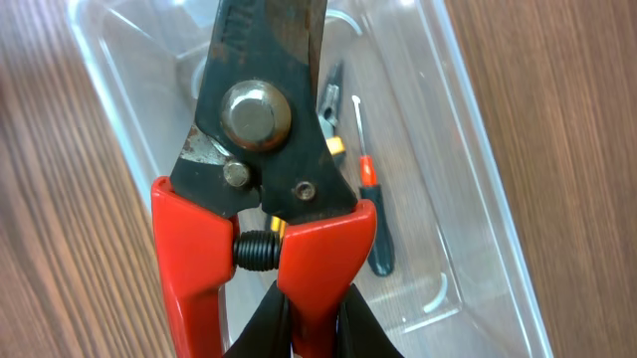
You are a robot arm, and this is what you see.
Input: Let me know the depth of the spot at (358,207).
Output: 8.0 centimeters
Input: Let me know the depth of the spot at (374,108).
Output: 26.5 centimeters
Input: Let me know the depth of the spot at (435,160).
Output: 27.0 centimeters
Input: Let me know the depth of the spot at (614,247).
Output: 28.1 centimeters
